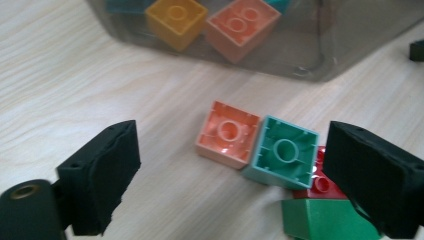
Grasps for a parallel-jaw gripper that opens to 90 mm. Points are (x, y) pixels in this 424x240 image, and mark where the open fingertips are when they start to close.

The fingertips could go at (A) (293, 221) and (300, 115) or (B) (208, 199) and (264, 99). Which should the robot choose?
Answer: B

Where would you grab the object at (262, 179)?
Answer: [[233, 190], [262, 113]]

